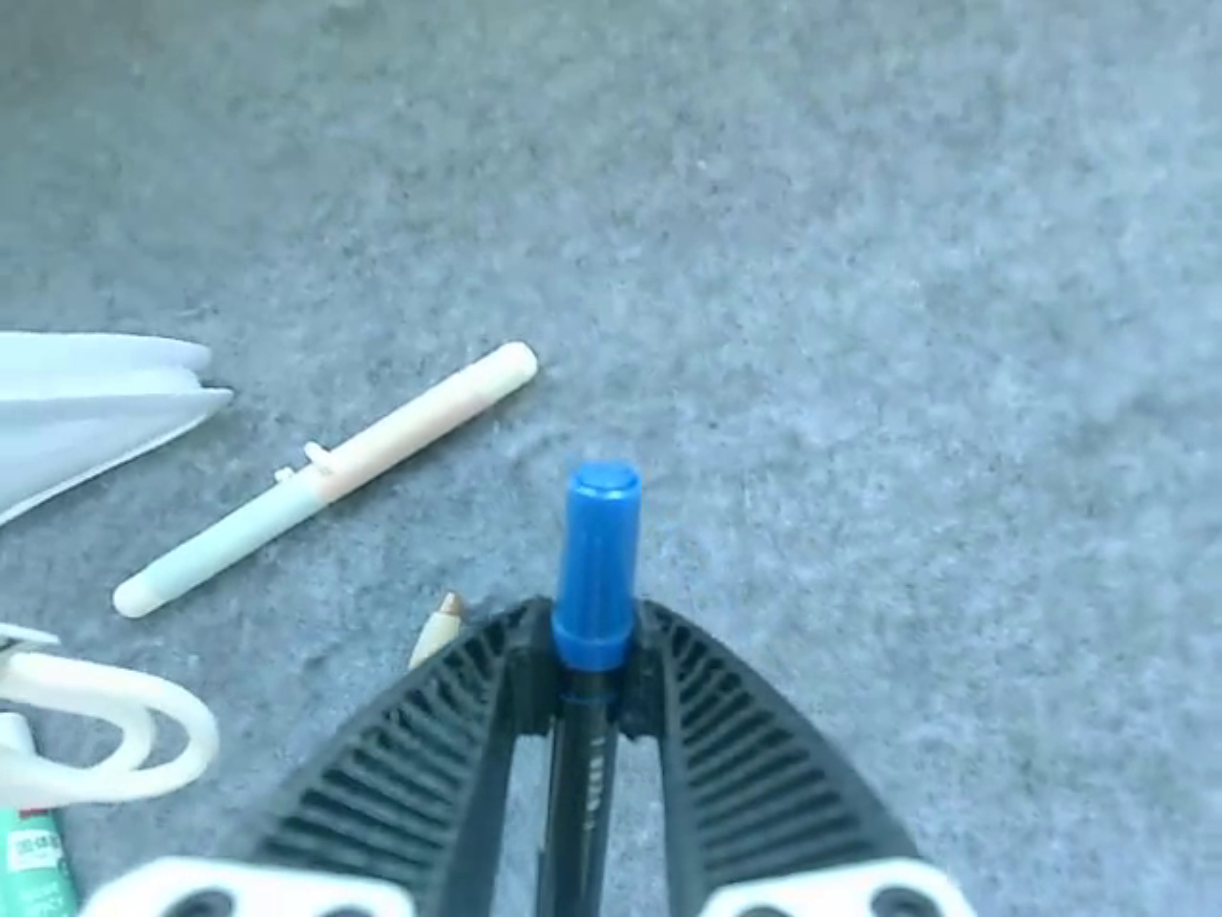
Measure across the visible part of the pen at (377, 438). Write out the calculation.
Real size ~ 14.4 cm
Endpoints: (113, 599), (527, 348)
Size in pixels = sqrt((527 - 113)**2 + (599 - 348)**2) = 484 px
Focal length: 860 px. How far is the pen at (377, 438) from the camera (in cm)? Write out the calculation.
Depth = focal length * real size / size in pixels = 860 * 14.4 / 484 = 25.6 cm
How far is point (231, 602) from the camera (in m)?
0.247
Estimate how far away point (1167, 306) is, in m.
0.196
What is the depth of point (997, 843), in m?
0.175
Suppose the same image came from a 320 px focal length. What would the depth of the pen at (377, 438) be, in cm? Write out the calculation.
Depth = focal length * real size / size in pixels = 320 * 14.4 / 484 = 9.5 cm
